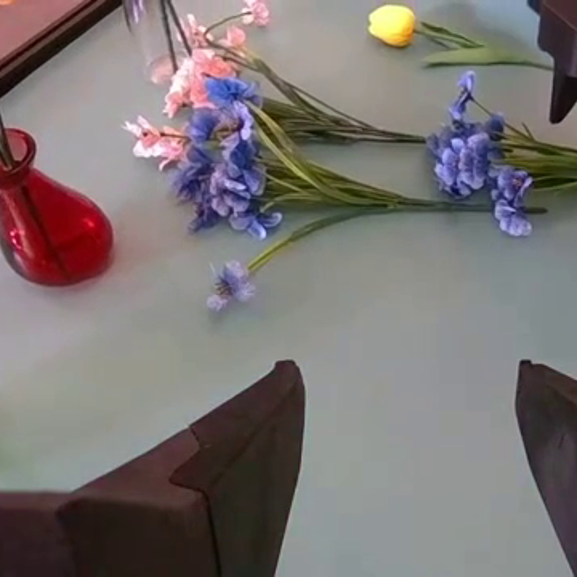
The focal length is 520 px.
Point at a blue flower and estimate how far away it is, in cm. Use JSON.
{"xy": [228, 90], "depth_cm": 33.8}
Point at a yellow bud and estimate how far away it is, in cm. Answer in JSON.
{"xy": [385, 31], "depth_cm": 51.1}
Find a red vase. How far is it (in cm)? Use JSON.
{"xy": [53, 225], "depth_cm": 33.0}
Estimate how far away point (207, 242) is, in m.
0.387
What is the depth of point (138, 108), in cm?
46.3
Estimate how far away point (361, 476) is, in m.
0.301
